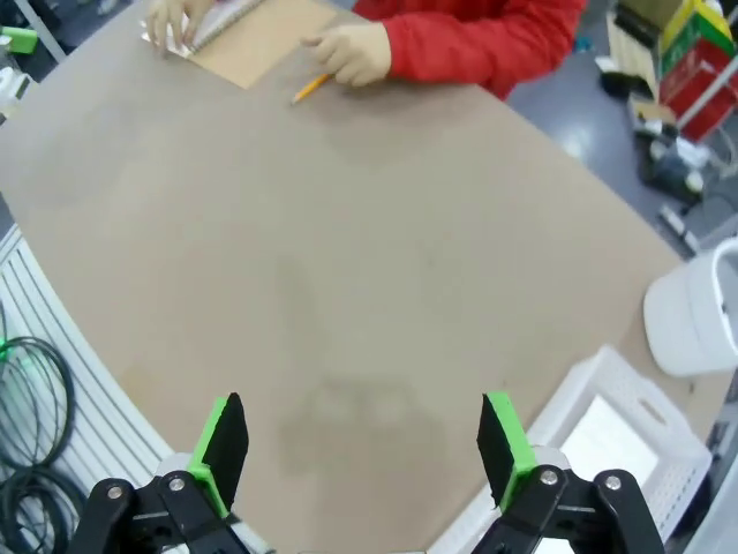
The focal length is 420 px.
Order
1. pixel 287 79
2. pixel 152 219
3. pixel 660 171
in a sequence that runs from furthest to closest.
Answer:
pixel 660 171, pixel 287 79, pixel 152 219

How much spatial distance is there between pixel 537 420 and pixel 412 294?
0.637 ft

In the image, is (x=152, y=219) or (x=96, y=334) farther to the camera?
(x=152, y=219)

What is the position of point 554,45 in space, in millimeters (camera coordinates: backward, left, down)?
(-506, -274, -360)

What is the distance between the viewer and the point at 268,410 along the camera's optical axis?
1.354ft

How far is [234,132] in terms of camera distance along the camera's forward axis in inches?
19.66

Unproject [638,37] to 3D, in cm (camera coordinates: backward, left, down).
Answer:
(-179.0, -159.8, -149.0)

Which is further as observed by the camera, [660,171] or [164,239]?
[660,171]

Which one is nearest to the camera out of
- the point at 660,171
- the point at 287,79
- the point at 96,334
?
the point at 96,334

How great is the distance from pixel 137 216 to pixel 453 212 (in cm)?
38.9

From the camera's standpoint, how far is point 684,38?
147.8 centimetres

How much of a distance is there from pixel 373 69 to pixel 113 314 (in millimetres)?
426

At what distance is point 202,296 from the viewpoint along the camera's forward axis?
1.451 ft

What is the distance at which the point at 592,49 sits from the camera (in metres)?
1.737

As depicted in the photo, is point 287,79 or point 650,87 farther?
point 650,87

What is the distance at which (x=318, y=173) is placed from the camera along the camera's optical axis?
485mm

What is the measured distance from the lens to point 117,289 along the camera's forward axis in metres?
0.441

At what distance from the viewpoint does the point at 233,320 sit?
1.432 ft

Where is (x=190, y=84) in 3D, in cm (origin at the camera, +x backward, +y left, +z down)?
(-52.2, 26.0, -29.7)

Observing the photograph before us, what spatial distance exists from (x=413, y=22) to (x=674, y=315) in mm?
469

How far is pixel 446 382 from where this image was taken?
0.425 metres

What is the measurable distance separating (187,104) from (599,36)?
7.548 ft

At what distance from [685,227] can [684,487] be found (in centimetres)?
157.8
